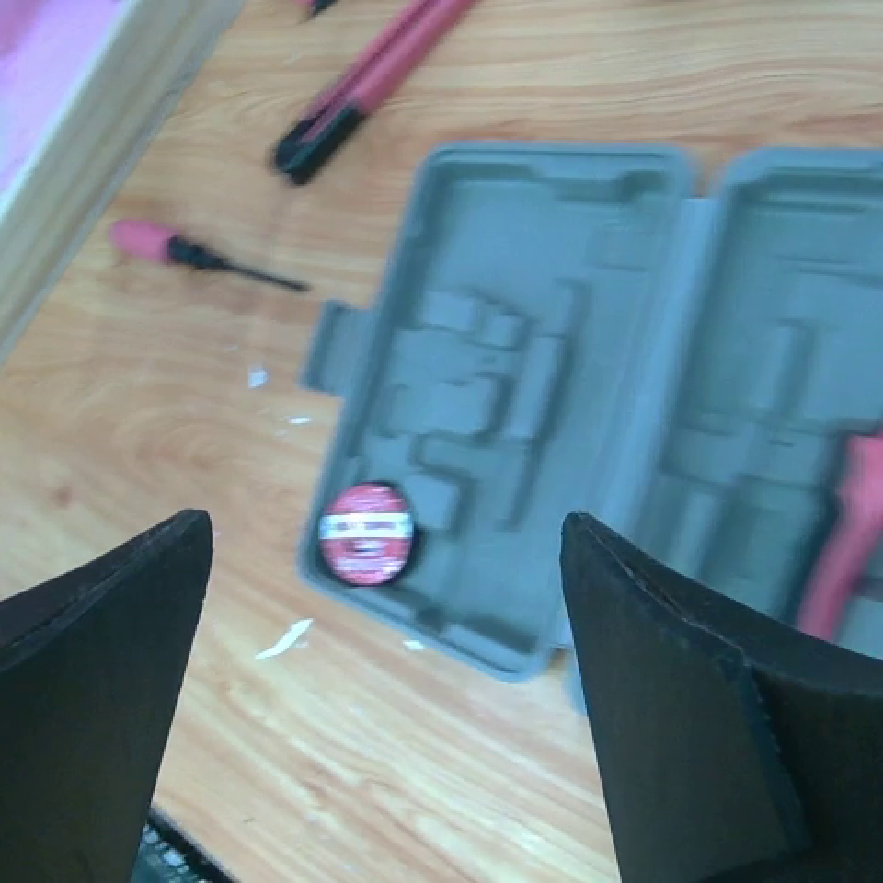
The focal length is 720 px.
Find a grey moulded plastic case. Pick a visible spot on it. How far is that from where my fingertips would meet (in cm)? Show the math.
Where the fingertips would meet: pixel (383, 531), depth ≈ 14.9 cm
Grey moulded plastic case: pixel (479, 378), depth ≈ 28.8 cm
Ahead = object depth − fingertip depth = 28.8 − 14.9 = 13.9 cm
Right of the fingertips ≈ 3.2 cm
Down from the fingertips ≈ -4.3 cm
Straight-line distance = √(ahead² + right² + down²) = √(13.9² + 3.2² + (-4.3)²) = 14.9 cm
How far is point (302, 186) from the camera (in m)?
0.390
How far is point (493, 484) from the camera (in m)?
0.287
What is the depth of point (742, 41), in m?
0.275
